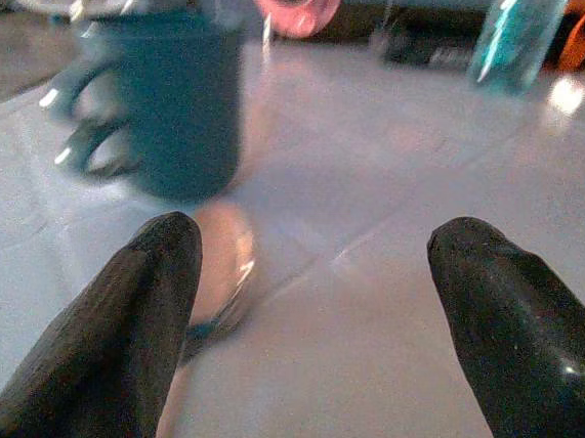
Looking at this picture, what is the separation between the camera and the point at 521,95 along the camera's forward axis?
43.6 cm

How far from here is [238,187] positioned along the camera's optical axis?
24.8 cm

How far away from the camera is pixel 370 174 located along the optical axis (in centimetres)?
27.3

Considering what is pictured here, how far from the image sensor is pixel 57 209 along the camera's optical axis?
0.23 meters

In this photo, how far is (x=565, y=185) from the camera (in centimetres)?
27.0

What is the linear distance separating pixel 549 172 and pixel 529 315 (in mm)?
267

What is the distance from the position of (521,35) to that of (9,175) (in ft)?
1.54

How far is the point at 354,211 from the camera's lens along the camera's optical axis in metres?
0.23

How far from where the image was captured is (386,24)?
613 millimetres

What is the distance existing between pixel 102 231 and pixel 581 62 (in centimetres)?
61.8

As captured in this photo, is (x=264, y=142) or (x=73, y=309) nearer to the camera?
(x=73, y=309)

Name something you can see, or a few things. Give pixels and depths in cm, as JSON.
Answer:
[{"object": "mug", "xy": [167, 104], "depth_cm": 18.9}]

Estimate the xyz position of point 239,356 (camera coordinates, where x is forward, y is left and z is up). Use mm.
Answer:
(146, 19, -48)

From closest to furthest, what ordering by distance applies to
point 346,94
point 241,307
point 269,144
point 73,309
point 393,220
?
point 73,309 < point 241,307 < point 393,220 < point 269,144 < point 346,94

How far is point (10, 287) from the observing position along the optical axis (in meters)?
0.17

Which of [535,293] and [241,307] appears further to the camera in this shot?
[241,307]

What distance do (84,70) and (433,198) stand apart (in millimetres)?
196

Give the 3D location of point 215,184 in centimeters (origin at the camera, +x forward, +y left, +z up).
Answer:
(22.9, 4.2, 1.9)
